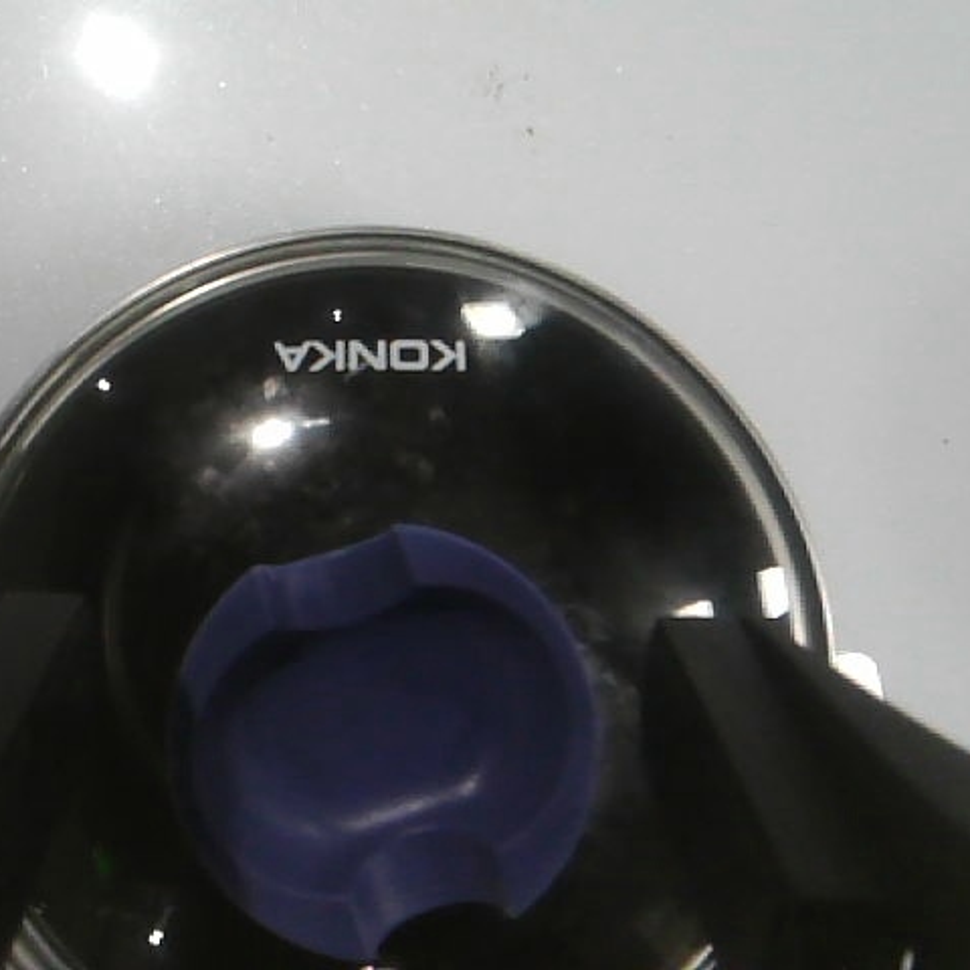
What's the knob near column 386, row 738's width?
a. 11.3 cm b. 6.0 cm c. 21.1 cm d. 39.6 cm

b. 6.0 cm

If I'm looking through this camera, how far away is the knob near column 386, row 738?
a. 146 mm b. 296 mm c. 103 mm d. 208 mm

a. 146 mm

